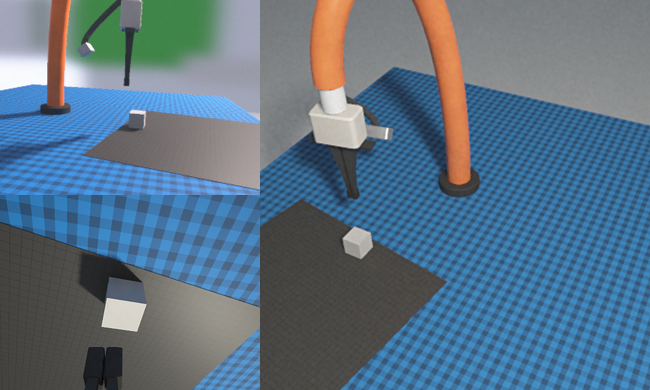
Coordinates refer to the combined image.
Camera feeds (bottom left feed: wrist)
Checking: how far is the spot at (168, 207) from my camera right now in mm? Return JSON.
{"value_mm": 165}
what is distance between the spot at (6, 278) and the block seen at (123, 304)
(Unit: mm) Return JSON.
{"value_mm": 132}
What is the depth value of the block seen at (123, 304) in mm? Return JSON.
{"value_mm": 176}
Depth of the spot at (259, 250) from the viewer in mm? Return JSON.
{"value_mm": 192}
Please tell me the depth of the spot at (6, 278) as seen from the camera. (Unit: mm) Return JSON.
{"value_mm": 199}
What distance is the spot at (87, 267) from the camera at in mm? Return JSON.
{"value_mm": 194}
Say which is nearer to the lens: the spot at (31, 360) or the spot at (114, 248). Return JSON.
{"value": "spot at (114, 248)"}
